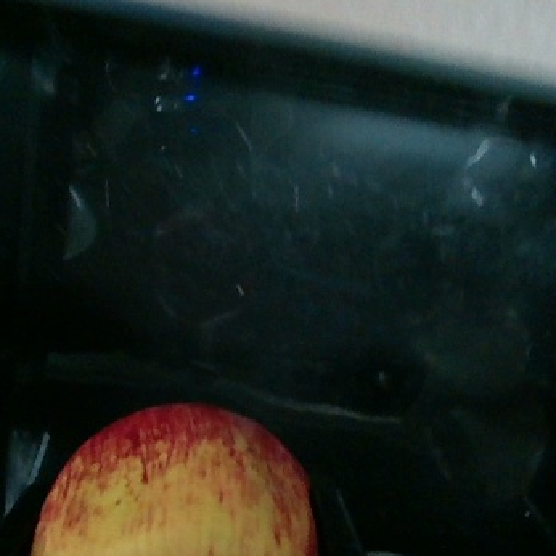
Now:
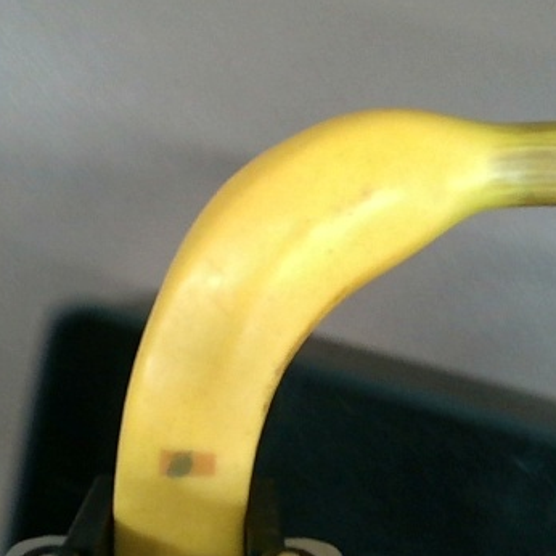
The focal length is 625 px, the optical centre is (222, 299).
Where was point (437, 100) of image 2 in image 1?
out of view
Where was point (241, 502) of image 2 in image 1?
moved
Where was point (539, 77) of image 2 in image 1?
out of view
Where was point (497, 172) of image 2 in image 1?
out of view
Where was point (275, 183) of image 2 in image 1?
out of view
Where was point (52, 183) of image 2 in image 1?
out of view
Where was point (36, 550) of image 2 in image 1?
on the gripper
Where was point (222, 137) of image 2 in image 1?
out of view
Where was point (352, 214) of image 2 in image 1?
out of view
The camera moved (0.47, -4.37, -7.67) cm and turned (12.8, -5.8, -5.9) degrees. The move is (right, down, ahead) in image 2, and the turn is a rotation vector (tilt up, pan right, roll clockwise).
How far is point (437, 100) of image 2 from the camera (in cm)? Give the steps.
Same point in image 1: out of view, so can't triangulate
Estimated depth ≈ 28.0 cm
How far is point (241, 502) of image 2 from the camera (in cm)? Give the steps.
Same point in image 1: it moved, so can't triangulate
Estimated depth ≈ 13.5 cm
